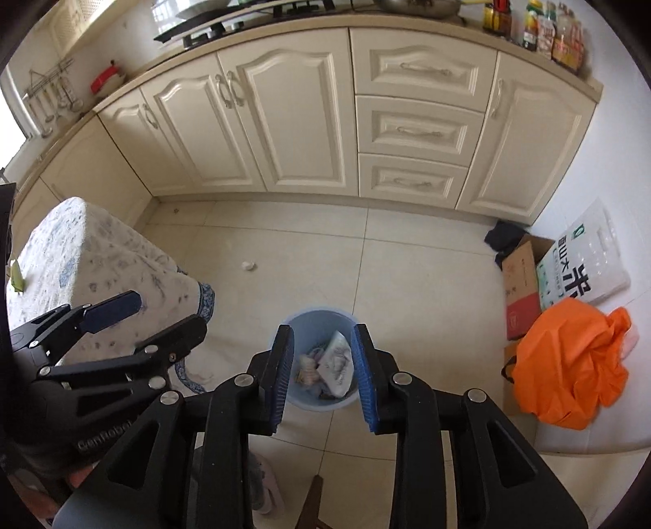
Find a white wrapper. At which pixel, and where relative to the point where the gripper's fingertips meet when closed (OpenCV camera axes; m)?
(337,362), offset (0.053, 0.238, 0.562)

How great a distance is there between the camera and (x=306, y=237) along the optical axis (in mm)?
1015

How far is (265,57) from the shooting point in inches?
20.57

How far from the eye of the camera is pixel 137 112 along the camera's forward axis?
2.295ft

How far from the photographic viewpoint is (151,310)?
0.883ft

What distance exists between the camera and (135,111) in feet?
2.281

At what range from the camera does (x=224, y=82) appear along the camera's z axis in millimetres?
604

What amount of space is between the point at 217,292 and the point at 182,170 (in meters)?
0.626

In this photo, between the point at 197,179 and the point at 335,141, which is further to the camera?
the point at 197,179

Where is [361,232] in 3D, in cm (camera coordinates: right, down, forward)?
(16.9, -13.8, 99.1)

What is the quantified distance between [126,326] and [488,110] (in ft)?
3.050

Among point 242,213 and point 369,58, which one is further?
point 242,213

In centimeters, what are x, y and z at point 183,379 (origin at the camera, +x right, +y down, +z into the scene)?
(-23.5, 19.5, 36.0)

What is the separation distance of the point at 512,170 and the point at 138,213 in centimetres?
177.6

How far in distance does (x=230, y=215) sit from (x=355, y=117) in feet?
2.459

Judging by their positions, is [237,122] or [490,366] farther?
[237,122]

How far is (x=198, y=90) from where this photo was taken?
24.87 inches

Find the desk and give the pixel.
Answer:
[101,252]

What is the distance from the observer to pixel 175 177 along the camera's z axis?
3.496 ft
